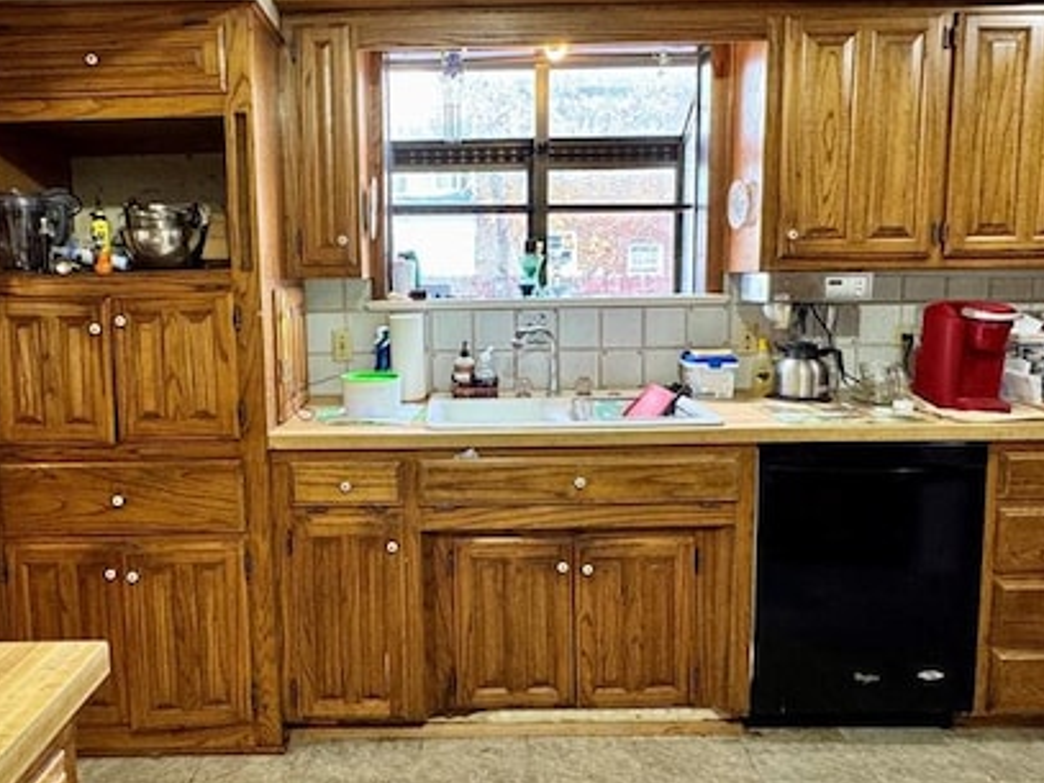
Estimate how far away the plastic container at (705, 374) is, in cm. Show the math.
Endpoints: (679, 370), (739, 370)
Physical size ≈ 20.4 cm
Apparent size = 739 - 679 = 60 px
Focal length ≈ 750 px
Distance = focal length · physical size / apparent size = 750 · 20.4 / 60 = 255.0 cm
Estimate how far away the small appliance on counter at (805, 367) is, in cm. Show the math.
Endpoints: (802, 340), (802, 402)
Physical size ≈ 20.7 cm
Apparent size = 402 - 340 = 62 px
Distance = focal length · physical size / apparent size = 750 · 20.7 / 62 = 250.4 cm
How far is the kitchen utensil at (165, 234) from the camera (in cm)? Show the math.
Endpoints: (121, 233), (208, 233)
Physical size ≈ 25.2 cm
Apparent size = 208 - 121 = 87 px
Distance = focal length · physical size / apparent size = 750 · 25.2 / 87 = 217.2 cm
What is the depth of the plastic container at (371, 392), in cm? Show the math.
Endpoints: (342, 395), (401, 395)
Physical size ≈ 18.2 cm
Apparent size = 401 - 342 = 59 px
Distance = focal length · physical size / apparent size = 750 · 18.2 / 59 = 231.4 cm
